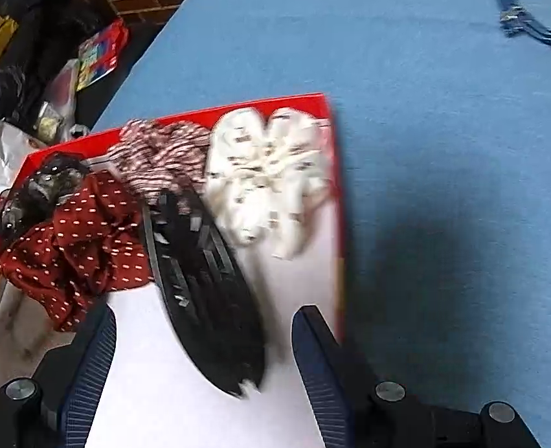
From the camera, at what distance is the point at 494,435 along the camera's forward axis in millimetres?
63

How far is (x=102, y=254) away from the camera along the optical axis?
0.727 ft

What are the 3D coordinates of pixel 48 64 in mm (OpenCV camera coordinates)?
(-576, -419, 849)

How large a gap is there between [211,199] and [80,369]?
0.490 feet

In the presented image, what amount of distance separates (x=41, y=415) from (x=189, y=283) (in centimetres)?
12.5

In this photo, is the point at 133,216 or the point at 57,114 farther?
the point at 57,114

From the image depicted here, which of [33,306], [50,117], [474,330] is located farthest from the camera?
[50,117]

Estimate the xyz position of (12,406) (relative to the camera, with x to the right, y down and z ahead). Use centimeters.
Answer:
(-5.2, 3.9, 6.2)

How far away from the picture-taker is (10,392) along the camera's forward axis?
0.066 meters

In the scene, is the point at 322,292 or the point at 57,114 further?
the point at 57,114

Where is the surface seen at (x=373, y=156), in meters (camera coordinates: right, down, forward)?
(0.064, -0.042, 0.249)

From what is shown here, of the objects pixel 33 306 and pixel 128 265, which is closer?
pixel 128 265

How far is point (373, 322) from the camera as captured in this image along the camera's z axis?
197 mm

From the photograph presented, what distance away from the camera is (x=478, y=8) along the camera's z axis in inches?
11.78

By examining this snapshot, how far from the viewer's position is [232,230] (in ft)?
0.675

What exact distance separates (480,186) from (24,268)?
0.268 metres

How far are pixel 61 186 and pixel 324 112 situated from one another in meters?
0.179

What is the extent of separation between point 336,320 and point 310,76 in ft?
0.665

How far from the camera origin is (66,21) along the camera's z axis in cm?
93.1

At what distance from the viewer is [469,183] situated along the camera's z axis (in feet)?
0.722

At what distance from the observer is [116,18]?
102.8cm

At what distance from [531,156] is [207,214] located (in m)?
0.206

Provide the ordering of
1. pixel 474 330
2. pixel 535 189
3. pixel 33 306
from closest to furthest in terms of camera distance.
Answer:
pixel 474 330
pixel 535 189
pixel 33 306
